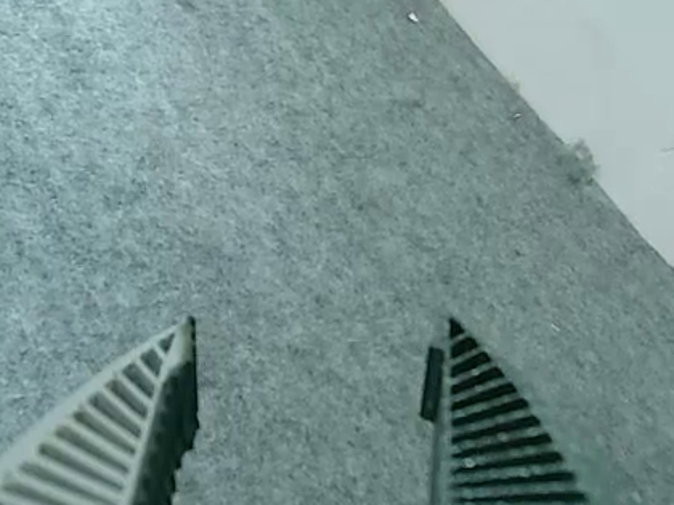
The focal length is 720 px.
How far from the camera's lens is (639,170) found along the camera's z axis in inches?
18.83

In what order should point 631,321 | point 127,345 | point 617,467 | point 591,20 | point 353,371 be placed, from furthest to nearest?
point 591,20, point 631,321, point 617,467, point 353,371, point 127,345

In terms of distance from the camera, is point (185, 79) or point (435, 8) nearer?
point (185, 79)

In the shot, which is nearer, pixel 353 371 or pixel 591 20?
pixel 353 371

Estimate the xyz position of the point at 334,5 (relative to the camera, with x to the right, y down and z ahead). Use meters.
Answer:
(-0.002, -0.159, 0.468)

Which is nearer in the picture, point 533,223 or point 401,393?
point 401,393

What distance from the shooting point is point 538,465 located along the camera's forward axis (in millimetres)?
96

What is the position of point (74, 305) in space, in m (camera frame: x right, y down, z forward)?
(-0.095, 0.019, 0.256)

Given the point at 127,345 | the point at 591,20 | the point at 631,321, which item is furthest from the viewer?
the point at 591,20

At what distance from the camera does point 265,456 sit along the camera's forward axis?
25.9 cm

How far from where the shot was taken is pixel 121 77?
0.337 metres

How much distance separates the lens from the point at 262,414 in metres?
0.268

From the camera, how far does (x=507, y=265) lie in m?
0.395

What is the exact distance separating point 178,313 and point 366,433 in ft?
0.287

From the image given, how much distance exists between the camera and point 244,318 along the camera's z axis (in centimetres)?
29.0

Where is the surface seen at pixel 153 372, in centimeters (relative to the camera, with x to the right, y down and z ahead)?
(-2.9, 1.9, 11.4)

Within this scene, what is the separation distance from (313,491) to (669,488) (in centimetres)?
18.9

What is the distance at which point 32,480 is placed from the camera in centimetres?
8.8

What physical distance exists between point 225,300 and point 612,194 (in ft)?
1.004

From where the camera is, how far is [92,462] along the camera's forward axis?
93mm

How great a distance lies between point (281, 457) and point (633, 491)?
0.175 meters

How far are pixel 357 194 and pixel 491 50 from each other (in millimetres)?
218

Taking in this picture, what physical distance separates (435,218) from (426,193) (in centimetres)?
1.7
